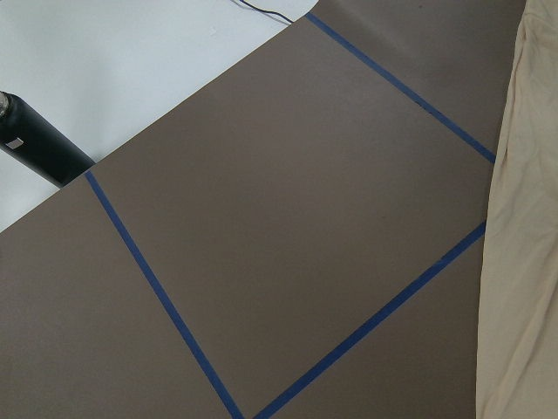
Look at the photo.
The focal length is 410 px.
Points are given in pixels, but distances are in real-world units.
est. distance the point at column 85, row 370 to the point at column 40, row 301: 11 cm.
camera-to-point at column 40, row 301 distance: 50 cm.
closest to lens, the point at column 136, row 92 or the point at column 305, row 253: The point at column 305, row 253.
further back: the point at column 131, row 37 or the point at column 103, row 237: The point at column 131, row 37.
